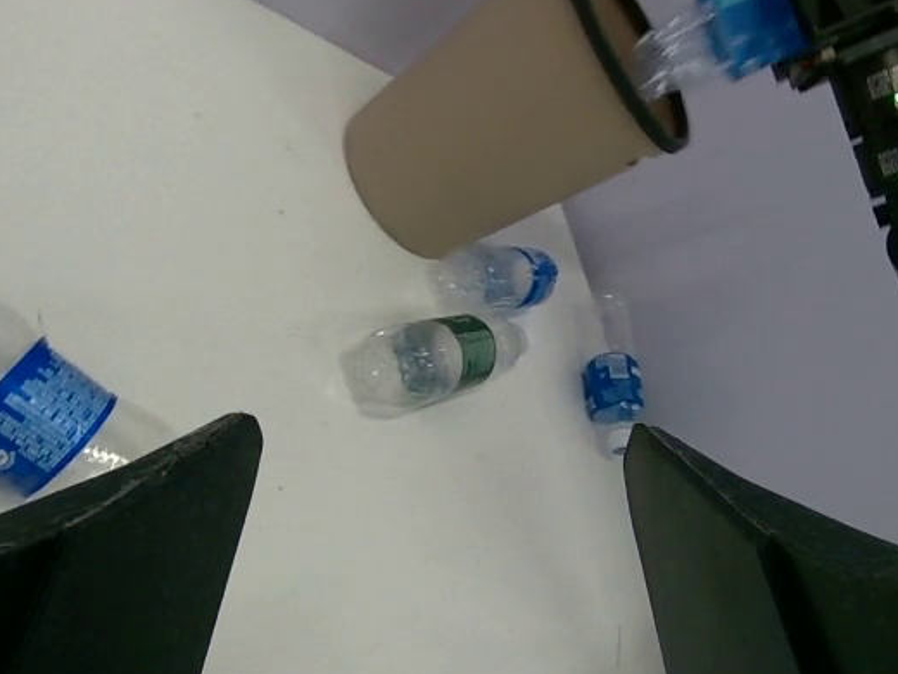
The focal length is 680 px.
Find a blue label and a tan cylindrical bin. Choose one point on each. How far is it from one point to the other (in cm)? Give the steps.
Blue label: pixel (45, 408), depth ~ 27.0 cm
Tan cylindrical bin: pixel (522, 111), depth ~ 50.3 cm
Offset in the image plane ~ 29.3 cm
Depth offset = 50.3 - 27.0 = 23.3 cm
Total distance = sqrt(offset in the image plane**2 + depth offset**2) = sqrt(29.3**2 + 23.3**2) = 37.4 cm
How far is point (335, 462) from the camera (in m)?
0.465
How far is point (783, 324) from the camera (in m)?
0.856
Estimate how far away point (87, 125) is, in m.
0.402
